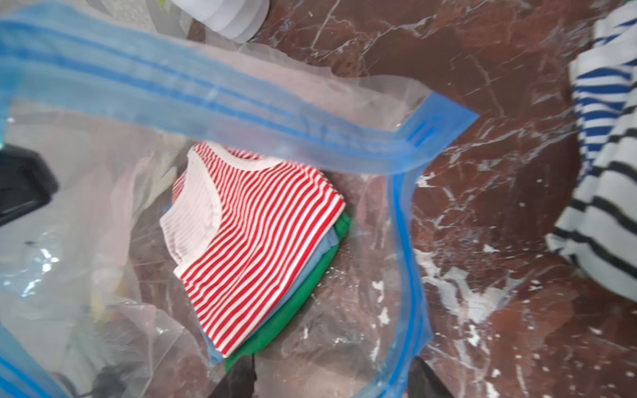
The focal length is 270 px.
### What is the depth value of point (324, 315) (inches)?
Approximately 10.0 in.

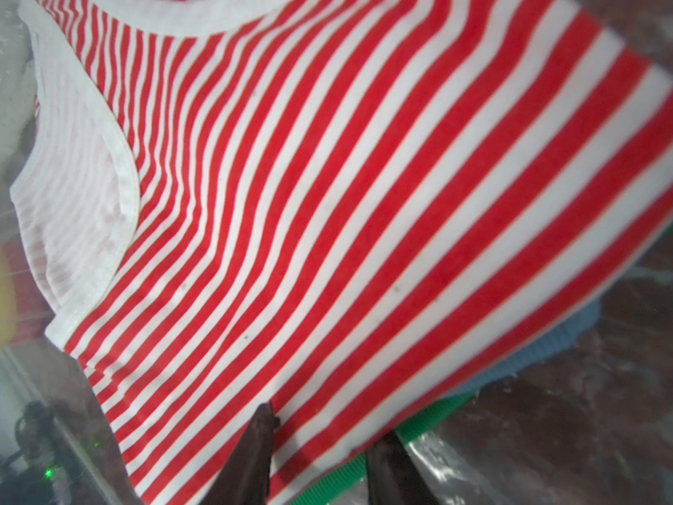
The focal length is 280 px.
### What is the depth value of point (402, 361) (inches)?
Approximately 2.9 in.

